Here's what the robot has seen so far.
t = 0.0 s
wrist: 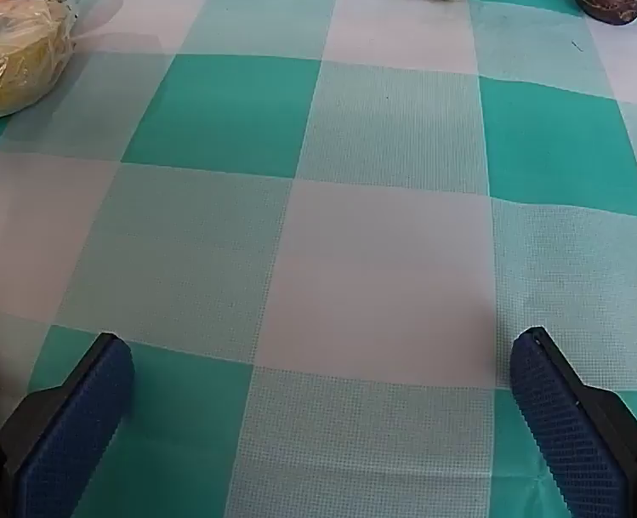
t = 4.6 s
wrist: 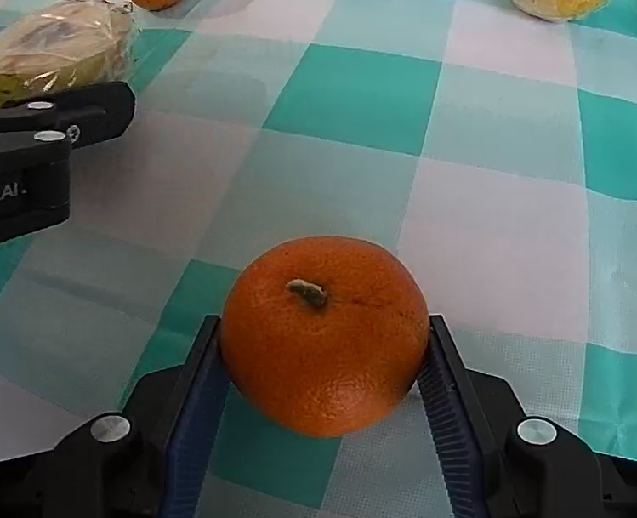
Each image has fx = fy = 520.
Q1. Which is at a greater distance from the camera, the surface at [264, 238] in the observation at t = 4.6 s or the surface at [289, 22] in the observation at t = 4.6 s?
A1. surface at [289, 22] in the observation at t = 4.6 s

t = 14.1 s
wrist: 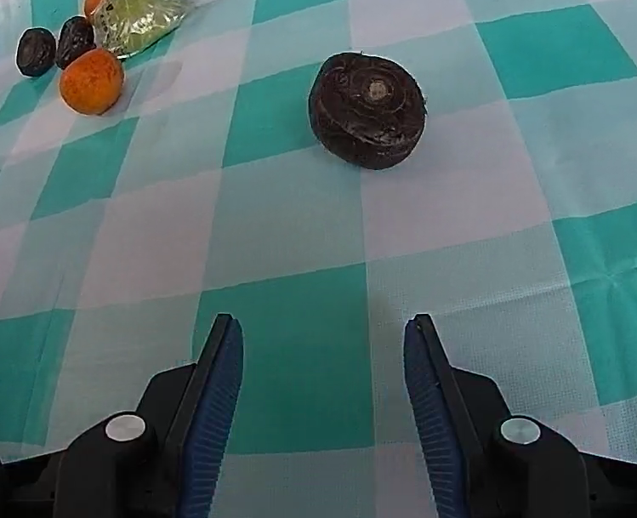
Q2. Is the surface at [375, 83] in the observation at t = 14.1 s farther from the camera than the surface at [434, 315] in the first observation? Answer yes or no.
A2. Yes.

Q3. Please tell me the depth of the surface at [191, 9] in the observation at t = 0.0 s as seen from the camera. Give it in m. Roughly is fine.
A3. 0.20

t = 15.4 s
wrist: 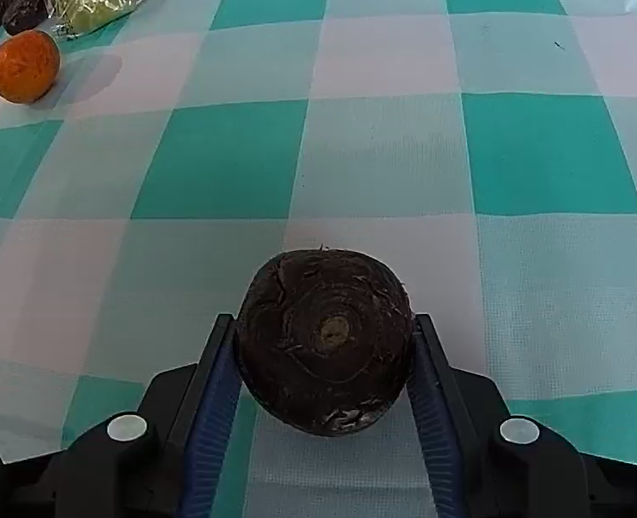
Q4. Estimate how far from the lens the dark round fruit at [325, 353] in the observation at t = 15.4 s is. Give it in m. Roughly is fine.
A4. 0.11

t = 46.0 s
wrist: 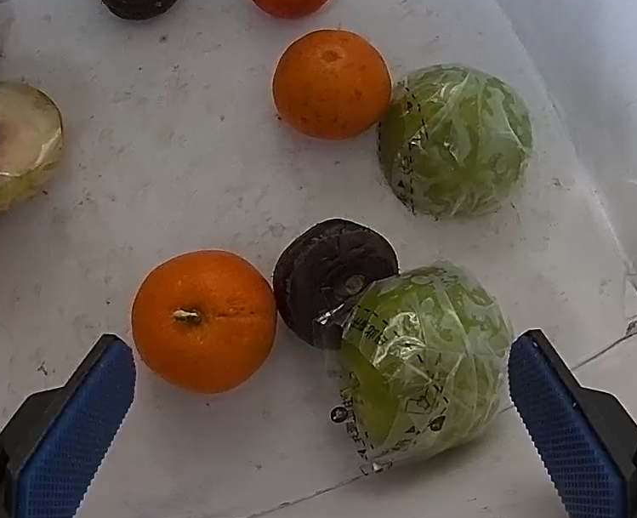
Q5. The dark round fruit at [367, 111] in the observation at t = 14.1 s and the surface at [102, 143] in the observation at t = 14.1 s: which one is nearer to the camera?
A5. dark round fruit at [367, 111] in the observation at t = 14.1 s

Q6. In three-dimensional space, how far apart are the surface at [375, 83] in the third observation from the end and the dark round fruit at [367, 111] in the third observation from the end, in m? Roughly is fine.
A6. 0.01

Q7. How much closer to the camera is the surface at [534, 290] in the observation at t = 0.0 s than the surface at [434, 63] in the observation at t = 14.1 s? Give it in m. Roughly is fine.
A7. 0.07

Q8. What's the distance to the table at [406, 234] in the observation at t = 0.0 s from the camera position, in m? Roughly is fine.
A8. 0.14

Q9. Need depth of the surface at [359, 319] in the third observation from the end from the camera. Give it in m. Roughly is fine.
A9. 0.15

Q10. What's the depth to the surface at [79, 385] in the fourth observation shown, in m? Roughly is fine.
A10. 0.14

